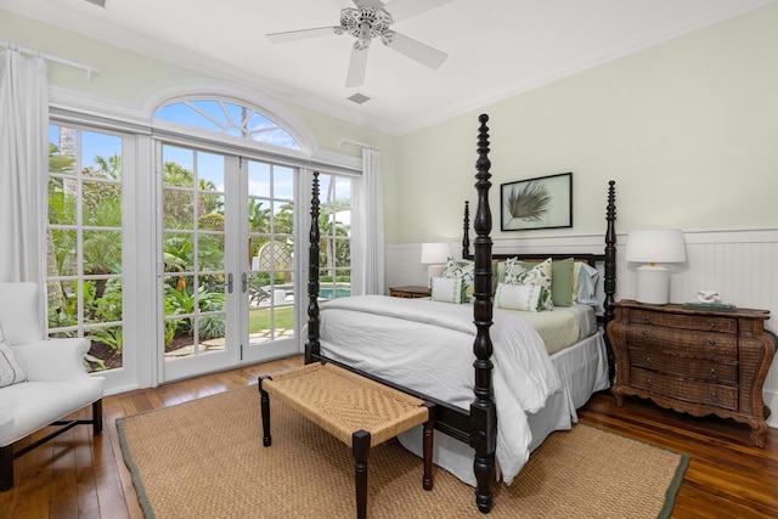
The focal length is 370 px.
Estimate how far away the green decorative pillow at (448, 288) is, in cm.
342.8
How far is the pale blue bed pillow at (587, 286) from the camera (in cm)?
328.5
